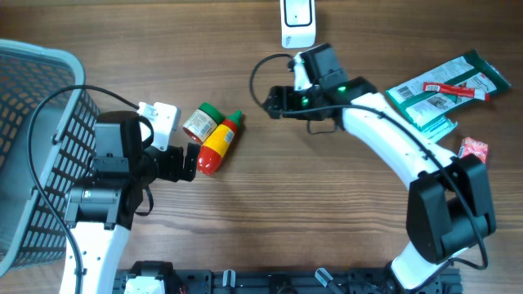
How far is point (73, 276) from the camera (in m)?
0.439
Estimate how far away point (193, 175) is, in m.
0.662
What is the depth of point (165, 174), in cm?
64.9
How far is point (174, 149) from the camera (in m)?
0.630
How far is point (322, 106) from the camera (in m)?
0.625
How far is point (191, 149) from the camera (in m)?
0.654
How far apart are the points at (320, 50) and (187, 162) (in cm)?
30.1
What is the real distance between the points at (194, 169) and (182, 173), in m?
0.024
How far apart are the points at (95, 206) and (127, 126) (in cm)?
11.9
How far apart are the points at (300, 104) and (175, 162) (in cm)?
27.0
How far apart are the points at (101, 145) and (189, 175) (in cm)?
18.5
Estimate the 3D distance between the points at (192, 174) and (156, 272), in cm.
19.7
